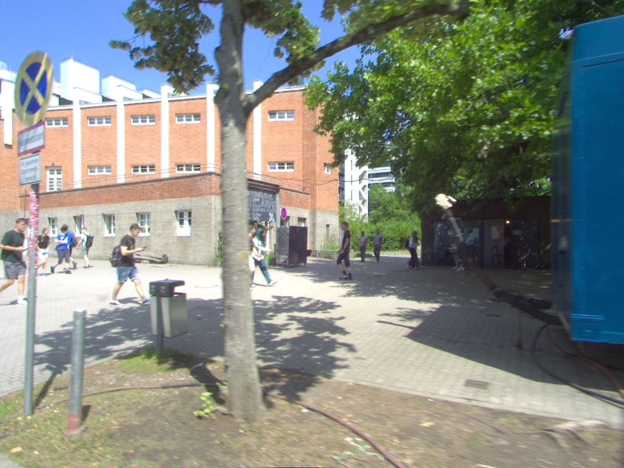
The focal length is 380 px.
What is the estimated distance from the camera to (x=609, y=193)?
323 cm

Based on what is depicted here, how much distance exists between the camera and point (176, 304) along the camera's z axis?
4519mm

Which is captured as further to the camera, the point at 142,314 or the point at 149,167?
the point at 149,167

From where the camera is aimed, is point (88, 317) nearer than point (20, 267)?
Yes

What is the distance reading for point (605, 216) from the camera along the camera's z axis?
3.23m

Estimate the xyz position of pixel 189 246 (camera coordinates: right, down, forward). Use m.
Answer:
(-5.90, 0.58, 18.09)

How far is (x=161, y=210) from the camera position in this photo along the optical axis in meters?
19.1

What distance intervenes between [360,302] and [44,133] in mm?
6219

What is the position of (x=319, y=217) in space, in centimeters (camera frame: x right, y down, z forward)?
(51, -109, 2576)

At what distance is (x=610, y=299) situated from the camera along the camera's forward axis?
321 cm

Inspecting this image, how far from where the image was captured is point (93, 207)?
21.9 m

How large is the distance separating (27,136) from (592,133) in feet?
15.9

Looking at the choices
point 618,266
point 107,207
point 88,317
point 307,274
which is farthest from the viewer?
point 107,207

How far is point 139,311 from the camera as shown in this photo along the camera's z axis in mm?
7691

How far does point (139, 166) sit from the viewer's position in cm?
2659

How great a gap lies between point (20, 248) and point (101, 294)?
225 centimetres

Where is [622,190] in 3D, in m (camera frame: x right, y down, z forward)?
(2.48, -0.33, 3.20)

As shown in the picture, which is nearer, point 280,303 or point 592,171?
point 592,171

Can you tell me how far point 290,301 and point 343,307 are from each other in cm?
150

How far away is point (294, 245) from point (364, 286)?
24.8 ft

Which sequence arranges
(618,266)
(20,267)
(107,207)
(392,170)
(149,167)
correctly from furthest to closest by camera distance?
(149,167) > (107,207) > (392,170) > (20,267) > (618,266)

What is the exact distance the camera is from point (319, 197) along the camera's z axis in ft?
84.6

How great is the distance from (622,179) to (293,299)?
654 cm
